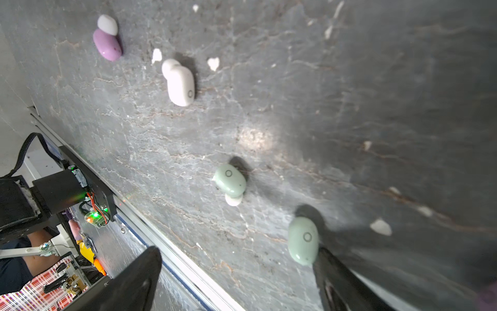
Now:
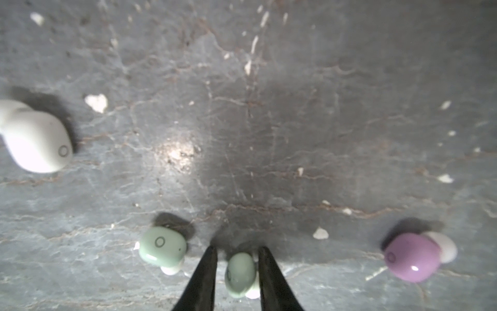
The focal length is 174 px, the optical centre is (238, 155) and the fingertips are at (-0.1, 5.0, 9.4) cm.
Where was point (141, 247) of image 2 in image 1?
[216, 176]
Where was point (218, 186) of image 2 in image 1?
[281, 143]
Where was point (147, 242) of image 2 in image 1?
[220, 171]
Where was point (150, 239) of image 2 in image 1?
[222, 169]
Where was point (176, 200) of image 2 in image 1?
[246, 148]
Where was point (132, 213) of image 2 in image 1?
[216, 150]
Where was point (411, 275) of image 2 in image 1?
out of view
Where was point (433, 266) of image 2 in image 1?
out of view
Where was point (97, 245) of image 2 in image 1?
[193, 169]
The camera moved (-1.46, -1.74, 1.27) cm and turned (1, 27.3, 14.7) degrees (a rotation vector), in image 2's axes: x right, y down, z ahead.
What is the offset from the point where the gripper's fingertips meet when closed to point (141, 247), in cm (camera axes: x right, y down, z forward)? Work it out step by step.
Same point in image 1: (216, 176)
Lens distortion: small
With the camera's turn undone = (216, 176) rotated by (-1, -27.3, -14.7) degrees = (128, 201)
Disparity in y = 201 - 247 = -46 px
Pixels from centre = 201 - 155 = 46 px
Depth = (focal length * move down - pixels from centre * move ahead) / disparity = (174 * (-1.74) - 46 * 1.27) / (-46) = (-302.76 - 58.42) / (-46) = -361.18 / (-46) = 7.9 cm
Right of the camera ≈ -4.3 cm
Down from the camera ≈ 3.9 cm
From the fingertips = (right, down, depth) - fingertips = (-4.3, 3.9, 7.9) - (-0.1, 5.0, 9.4) = (-4.2, -1.1, -1.5) cm
Between the fingers? maybe
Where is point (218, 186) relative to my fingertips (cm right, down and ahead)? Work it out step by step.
Same point in image 1: (281, 143)
Lens distortion: small
With the camera's turn undone = (281, 143) rotated by (-1, -27.3, -14.7) degrees = (193, 146)
Disparity in y = 146 - 186 = -40 px
Pixels from centre = 146 - 155 = -9 px
Depth = (focal length * move down - pixels from centre * move ahead) / disparity = (174 * (-1.74) - (-9) * 1.27) / (-40) = (-302.76 - (-11.43)) / (-40) = -291.33 / (-40) = 7.3 cm
Right of the camera = (x - centre x) * depth / focal length = (218 - 238) * 7.3 / 174 = -0.8 cm
Down from the camera = (y - centre y) * depth / focal length = (186 - 155) * 7.3 / 174 = 1.3 cm
From the fingertips = (right, down, depth) - fingertips = (-0.8, 1.3, 7.3) - (-0.1, 5.0, 9.4) = (-0.7, -3.7, -2.1) cm
Between the fingers? no
